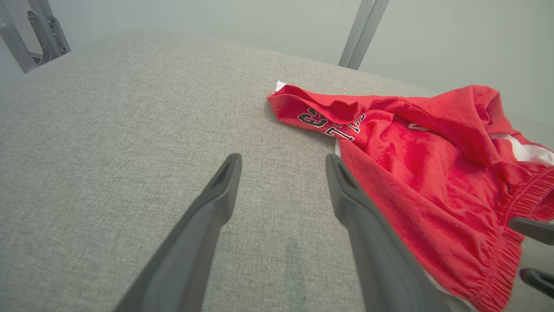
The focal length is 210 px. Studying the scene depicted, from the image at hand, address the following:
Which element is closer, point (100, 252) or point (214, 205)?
point (214, 205)

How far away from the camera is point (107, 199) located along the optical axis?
14.6 cm

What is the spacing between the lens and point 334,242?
5.98 inches

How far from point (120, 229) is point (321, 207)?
0.466ft

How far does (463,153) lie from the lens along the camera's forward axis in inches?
8.47

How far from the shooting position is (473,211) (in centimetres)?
16.2

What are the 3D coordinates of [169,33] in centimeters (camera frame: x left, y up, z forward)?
(19.2, 21.0, 37.6)

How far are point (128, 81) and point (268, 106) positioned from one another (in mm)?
167

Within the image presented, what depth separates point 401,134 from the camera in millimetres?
230

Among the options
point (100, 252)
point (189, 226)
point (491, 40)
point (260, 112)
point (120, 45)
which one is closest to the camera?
point (189, 226)

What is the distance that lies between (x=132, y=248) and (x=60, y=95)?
198 mm

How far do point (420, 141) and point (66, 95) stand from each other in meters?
0.371

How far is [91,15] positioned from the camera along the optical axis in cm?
65.9

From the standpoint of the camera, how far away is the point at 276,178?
0.585ft

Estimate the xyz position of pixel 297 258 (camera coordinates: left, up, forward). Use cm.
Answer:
(-1.5, -7.4, 14.3)

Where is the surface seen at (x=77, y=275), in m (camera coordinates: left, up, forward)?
(0.117, -0.075, 0.118)

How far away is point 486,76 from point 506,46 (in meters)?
0.100

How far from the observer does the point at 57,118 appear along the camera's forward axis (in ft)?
0.612

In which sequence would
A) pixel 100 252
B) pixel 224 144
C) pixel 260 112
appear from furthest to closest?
pixel 260 112 > pixel 224 144 > pixel 100 252

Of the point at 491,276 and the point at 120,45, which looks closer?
the point at 491,276

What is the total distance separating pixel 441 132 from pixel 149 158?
29.1 cm

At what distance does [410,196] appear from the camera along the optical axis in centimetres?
14.4

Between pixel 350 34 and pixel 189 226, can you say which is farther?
pixel 350 34
